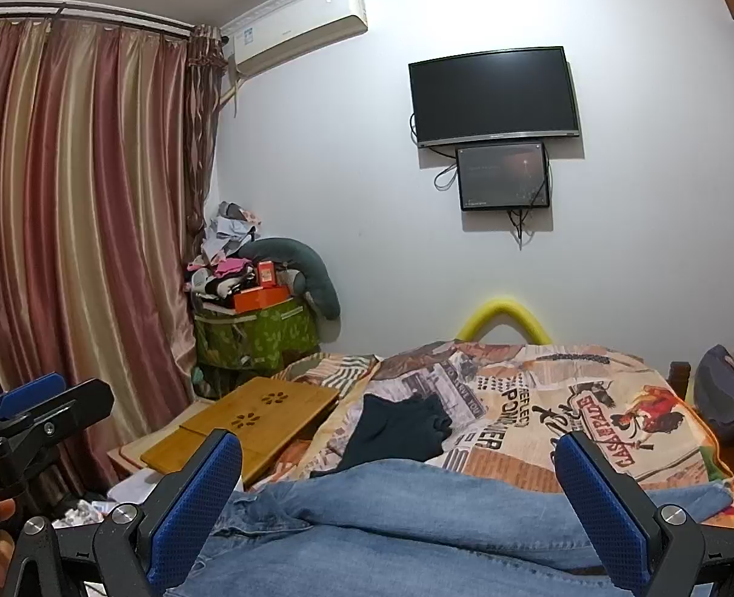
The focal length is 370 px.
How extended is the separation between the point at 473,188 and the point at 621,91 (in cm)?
88.1

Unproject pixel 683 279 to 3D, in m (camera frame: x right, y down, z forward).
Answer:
(1.430, -0.124, 1.254)

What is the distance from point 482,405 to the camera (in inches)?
32.24

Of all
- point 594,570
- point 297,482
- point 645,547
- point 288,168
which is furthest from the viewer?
point 288,168

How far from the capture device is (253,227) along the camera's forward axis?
6.950 ft

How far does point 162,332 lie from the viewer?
170.9cm

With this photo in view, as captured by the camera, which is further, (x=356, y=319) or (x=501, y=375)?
(x=356, y=319)

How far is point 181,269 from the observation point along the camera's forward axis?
194.5 cm

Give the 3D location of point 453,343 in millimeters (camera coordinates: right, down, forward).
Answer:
(248, 128, 1052)

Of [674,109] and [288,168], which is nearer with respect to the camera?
[674,109]

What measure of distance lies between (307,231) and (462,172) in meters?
0.900

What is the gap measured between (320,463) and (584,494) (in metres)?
0.678

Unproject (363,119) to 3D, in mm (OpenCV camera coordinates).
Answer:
(-28, -920, 1771)

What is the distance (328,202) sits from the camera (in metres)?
1.947

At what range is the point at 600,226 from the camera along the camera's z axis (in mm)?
1399

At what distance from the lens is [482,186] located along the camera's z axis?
60.44 inches

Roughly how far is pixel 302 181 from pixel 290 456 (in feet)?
5.134

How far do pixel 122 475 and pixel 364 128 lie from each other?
1862mm

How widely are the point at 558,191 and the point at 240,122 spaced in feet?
6.162

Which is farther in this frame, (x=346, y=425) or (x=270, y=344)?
(x=270, y=344)

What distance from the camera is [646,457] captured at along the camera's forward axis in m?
0.472

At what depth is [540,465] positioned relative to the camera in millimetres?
501

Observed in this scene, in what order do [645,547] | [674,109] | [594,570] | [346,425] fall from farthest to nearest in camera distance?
1. [674,109]
2. [346,425]
3. [594,570]
4. [645,547]
